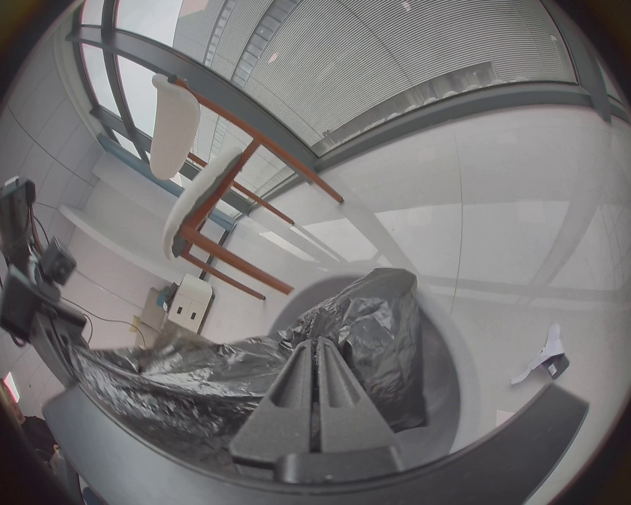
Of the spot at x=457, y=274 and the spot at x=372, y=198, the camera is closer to the spot at x=457, y=274.
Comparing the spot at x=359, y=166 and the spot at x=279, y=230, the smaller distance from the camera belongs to the spot at x=359, y=166.
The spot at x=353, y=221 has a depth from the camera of 54cm.
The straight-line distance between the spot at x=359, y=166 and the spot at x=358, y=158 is 8cm.
